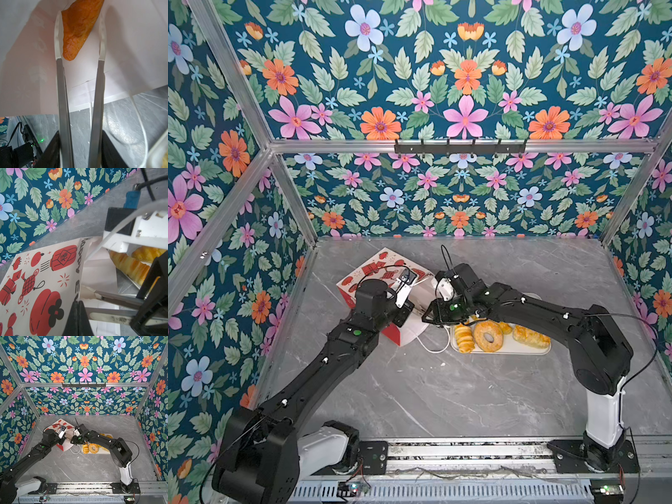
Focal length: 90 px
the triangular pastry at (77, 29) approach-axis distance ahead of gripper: 0.15m
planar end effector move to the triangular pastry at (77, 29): 0.00m left / 0.09m up
